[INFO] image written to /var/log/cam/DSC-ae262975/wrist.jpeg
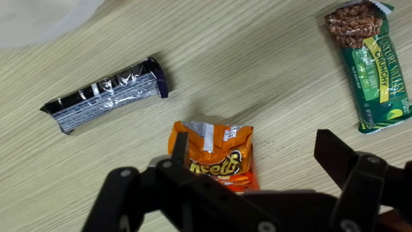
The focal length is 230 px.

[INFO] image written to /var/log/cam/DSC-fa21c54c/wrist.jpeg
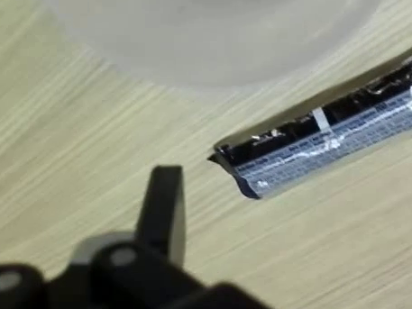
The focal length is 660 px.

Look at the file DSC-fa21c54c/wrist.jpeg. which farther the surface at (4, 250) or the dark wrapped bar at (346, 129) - the surface at (4, 250)
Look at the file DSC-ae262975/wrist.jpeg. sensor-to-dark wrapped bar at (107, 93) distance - 25.8 cm
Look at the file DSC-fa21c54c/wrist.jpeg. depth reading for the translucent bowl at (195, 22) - 37.6 cm
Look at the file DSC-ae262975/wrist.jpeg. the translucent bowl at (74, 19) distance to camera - 18.1 cm
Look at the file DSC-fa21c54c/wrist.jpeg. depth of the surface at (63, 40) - 44.0 cm
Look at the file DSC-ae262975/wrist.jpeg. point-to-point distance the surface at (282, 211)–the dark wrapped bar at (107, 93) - 22.9 cm
